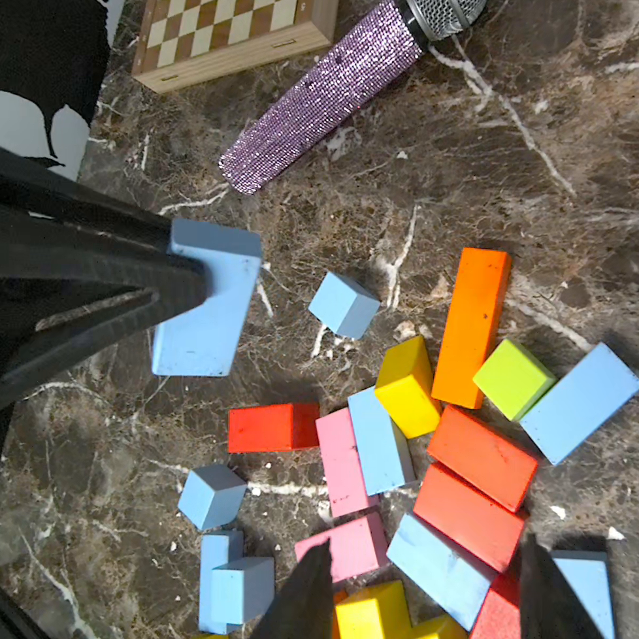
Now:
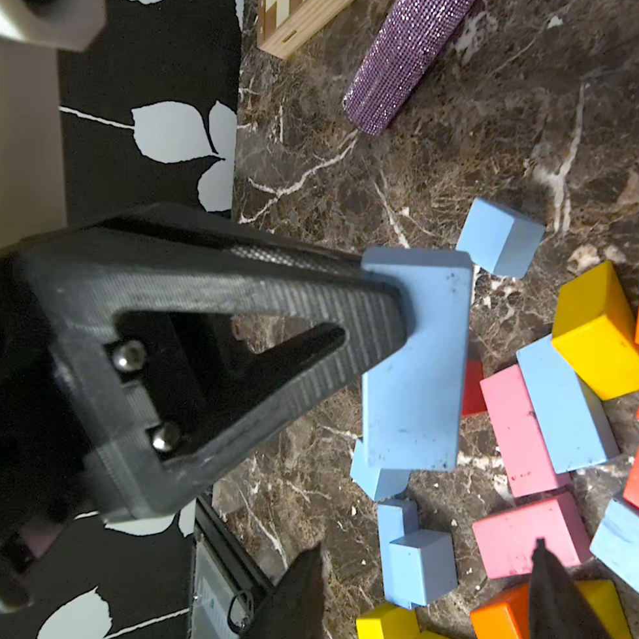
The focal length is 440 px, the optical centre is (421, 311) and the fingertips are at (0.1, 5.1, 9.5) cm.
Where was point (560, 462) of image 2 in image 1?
[371, 486]
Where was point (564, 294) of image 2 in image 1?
[388, 356]
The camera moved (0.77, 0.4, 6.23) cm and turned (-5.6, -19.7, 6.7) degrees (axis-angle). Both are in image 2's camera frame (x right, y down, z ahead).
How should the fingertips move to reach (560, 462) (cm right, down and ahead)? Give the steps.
In image 1: (371, 486)
Lens distortion: small, but non-square pixels can throw off triangulation
Depth by eye ~ 21.4 cm
Right of the camera ~ 6.8 cm
Down from the camera ~ 6.8 cm
Offset = (right, down, depth) - fingertips = (6.8, 6.8, 21.4) - (0.1, 5.1, 9.5) = (6.7, 1.7, 11.9) cm
Between the fingers? no
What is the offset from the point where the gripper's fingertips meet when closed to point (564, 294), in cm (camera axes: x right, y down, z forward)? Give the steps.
In image 1: (388, 356)
Lens distortion: small
With the camera's turn undone = (388, 356) rotated by (5.6, 19.7, -6.7) degrees = (545, 308)
Parallax in x = 545 - 564 = -19 px
Pixels from centre = 545 - 421 = 124 px
Depth = (focal length * move right - pixels from centre * move ahead) / parallax = (440 * 0.77 - 124 * 6.23) / (-19) = (338.8 - 772.52) / (-19) = -433.72 / (-19) = 22.8 cm
Right of the camera = (x - centre x) * depth / focal length = (564 - 421) * 22.8 / 440 = 7.4 cm
Down from the camera = (y - centre y) * depth / focal length = (294 - 311) * 22.8 / 440 = -0.9 cm
Offset = (right, down, depth) - fingertips = (7.4, -0.9, 22.8) - (0.1, 5.1, 9.5) = (7.3, -6.0, 13.3) cm
Between the fingers? no
